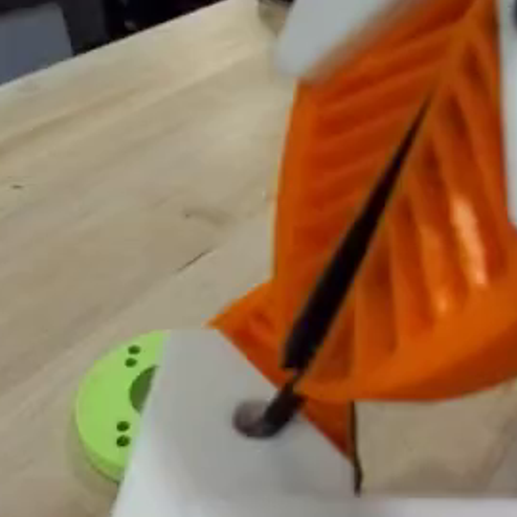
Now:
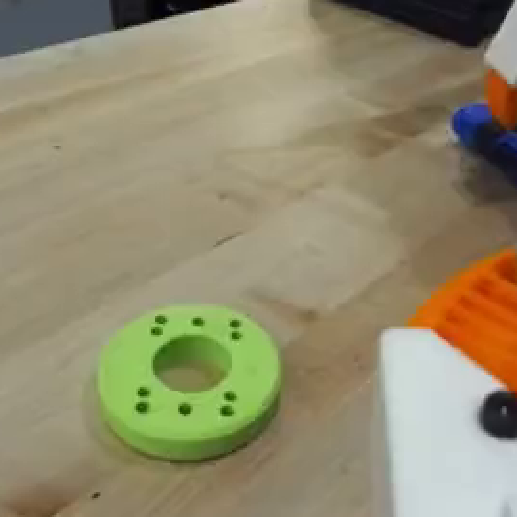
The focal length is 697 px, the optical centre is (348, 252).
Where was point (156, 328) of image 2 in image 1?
[130, 359]
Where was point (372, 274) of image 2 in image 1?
hidden
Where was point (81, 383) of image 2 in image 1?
[61, 424]
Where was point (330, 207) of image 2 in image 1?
hidden
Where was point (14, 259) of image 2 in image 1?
out of view
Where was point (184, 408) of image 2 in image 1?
hidden
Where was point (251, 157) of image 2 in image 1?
[214, 172]
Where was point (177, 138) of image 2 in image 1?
[137, 162]
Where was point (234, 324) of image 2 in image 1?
hidden
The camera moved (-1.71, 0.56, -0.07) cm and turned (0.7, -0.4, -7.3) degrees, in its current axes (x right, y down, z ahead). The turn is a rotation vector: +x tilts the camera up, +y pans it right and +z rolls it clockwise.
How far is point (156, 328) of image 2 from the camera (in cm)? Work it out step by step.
Same point in image 1: (130, 359)
Lens distortion: small
Corrected for the turn = (130, 359) rotated by (-0.7, 0.4, 7.3) degrees = (123, 339)
Shift in x = 123 - 156 = -33 px
Pixels from centre = 123 - 348 = -225 px
Depth = (focal length * move right - pixels from centre * move ahead) / shift = (697 * (-1.71) - (-225) * (-0.07)) / (-33) = (-1191.87 - 15.75) / (-33) = -1207.62 / (-33) = 36.6 cm
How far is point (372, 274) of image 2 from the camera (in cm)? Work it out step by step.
Same point in image 1: hidden, so can't triangulate
Depth ≈ 44.7 cm
